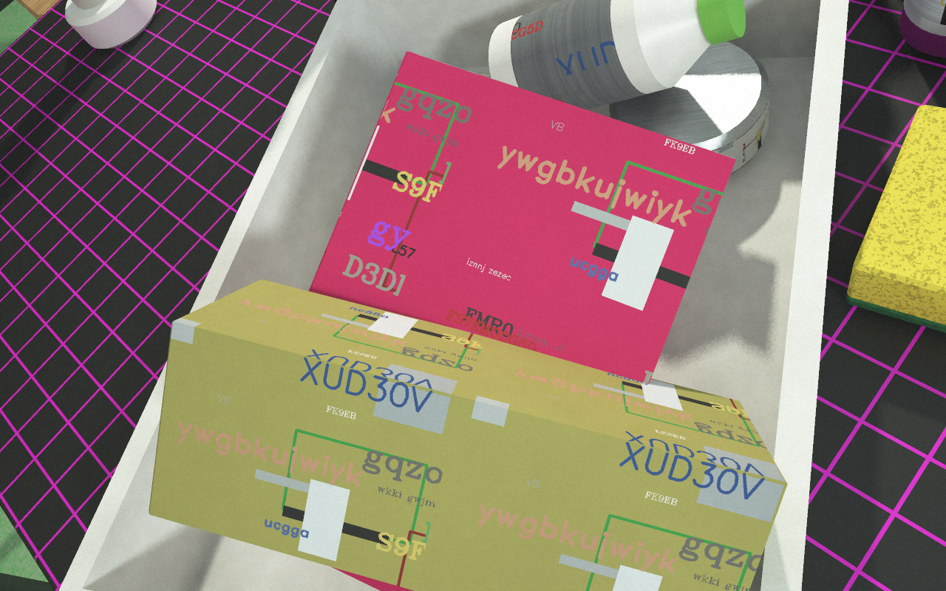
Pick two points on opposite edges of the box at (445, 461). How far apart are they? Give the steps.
Real span ≈ 20.2 cm
Edges: (163, 390), (765, 543)
Span in pixels = √((765 - 163)² + (543 - 390)²) = 621 px
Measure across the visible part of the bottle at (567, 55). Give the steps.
Real span ≈ 11.2 cm
Edges: (488, 55), (701, 55)
Span in pixels = 701 - 488 = 213 px
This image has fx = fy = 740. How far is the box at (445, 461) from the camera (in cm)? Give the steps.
Distance = focal length × real span / span in pixels = 740 × 20.2 / 621 = 24.1 cm
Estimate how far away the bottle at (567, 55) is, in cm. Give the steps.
Distance = focal length × real span / span in pixels = 740 × 11.2 / 213 = 38.9 cm
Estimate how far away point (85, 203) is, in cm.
58.5
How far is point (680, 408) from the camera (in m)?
0.270
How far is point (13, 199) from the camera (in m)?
0.618
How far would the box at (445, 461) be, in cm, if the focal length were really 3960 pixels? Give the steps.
Distance = focal length × real span / span in pixels = 3960 × 20.2 / 621 = 128.8 cm
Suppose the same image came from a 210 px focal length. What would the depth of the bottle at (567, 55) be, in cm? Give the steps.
Distance = focal length × real span / span in pixels = 210 × 11.2 / 213 = 11.0 cm
